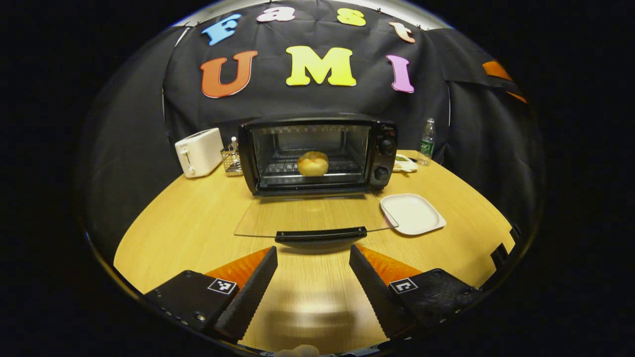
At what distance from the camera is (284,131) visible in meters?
0.29

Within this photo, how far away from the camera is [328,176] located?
14.53 inches

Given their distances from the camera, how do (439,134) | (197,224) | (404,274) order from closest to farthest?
(404,274) → (197,224) → (439,134)

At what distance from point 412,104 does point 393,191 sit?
2.230ft

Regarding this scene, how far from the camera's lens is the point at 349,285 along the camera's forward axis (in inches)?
6.91

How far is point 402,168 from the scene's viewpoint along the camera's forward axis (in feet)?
1.56

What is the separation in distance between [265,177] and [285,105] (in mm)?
453

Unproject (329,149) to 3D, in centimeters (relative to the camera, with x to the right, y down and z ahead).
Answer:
(4.8, -12.4, 52.0)

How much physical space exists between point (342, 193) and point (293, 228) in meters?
0.16

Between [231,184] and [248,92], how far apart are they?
19.39 inches

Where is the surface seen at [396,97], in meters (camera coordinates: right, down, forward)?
(0.428, -0.510, 0.641)

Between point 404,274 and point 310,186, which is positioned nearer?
point 404,274

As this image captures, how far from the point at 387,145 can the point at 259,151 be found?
0.29 metres

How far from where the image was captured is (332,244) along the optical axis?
224mm

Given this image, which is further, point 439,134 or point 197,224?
point 439,134

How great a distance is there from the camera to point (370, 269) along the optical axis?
9.3 centimetres

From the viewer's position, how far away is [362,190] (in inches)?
14.39

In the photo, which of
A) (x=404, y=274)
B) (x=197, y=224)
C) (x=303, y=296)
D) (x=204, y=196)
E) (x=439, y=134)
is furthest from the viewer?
(x=439, y=134)

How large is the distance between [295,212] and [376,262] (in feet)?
0.80

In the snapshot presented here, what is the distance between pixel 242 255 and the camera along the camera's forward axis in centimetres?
22.5

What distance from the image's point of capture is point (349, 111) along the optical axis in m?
0.67

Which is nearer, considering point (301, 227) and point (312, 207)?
point (301, 227)

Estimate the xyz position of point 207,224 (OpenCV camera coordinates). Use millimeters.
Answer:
(-243, 107, 285)
